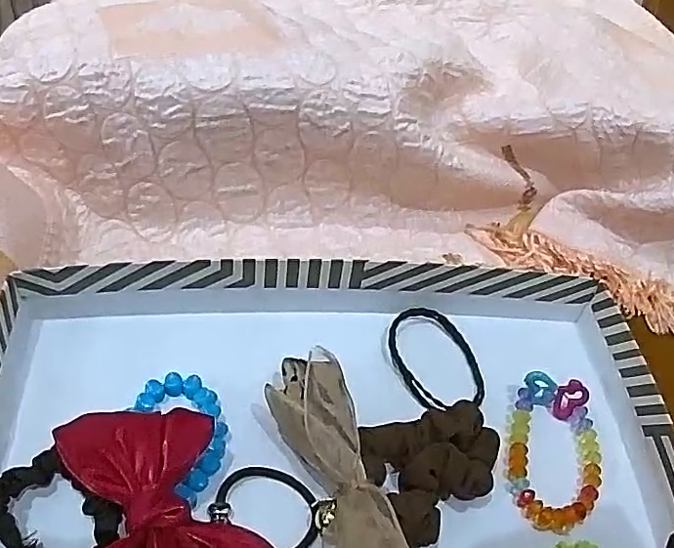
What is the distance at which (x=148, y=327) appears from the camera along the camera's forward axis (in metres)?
0.30

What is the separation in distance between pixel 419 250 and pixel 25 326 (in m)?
0.24

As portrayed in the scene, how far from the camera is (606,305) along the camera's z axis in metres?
0.33

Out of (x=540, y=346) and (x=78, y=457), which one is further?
(x=540, y=346)

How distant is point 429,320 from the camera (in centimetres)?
33.1

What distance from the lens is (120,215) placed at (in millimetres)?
353

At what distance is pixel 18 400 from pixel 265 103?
20.2 centimetres

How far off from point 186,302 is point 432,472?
15.1cm

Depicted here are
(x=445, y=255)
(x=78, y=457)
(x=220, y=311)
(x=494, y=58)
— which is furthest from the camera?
(x=494, y=58)

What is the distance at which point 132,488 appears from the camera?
213 mm

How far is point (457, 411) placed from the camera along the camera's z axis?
264mm

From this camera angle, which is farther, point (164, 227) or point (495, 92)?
point (495, 92)

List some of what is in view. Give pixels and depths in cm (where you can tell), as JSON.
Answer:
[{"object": "thin black hair tie", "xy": [435, 355]}, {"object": "peach fringed cloth", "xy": [303, 96], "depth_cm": 32.1}, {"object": "rainbow bead bracelet", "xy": [557, 457]}, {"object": "beige ribbon bow", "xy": [352, 496], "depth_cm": 21.7}, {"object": "blue bead bracelet", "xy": [181, 389]}, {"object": "brown scrunchie", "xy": [449, 457], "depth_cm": 24.4}]

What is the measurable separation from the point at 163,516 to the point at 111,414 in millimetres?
55

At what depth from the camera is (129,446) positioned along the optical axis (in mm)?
224

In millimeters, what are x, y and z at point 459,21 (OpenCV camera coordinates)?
(102, -200, 436)

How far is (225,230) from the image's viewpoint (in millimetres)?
369

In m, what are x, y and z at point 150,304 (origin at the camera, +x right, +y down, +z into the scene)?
(-0.096, 0.014, 0.303)
